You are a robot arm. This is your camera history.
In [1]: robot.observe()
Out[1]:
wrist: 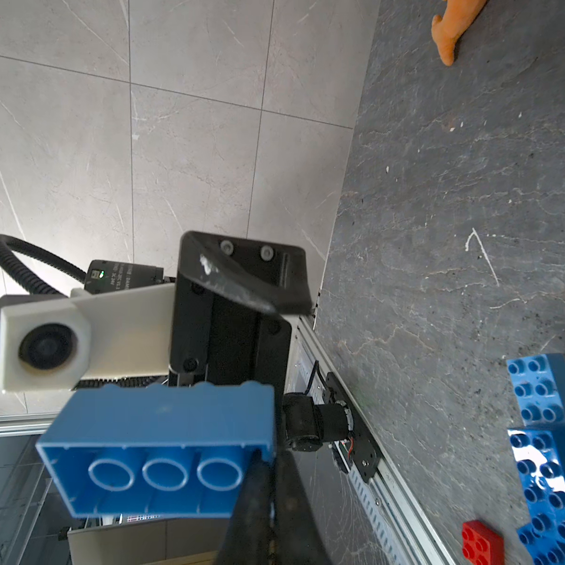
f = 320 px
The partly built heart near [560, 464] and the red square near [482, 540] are 176 mm apart.
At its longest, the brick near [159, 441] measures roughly 74 mm.
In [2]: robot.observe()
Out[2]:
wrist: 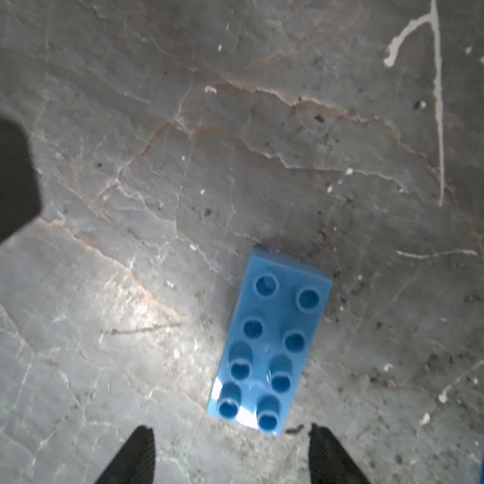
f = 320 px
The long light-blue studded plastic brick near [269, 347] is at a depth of 120 mm.
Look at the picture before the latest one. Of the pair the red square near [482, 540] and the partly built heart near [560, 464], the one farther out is the red square.
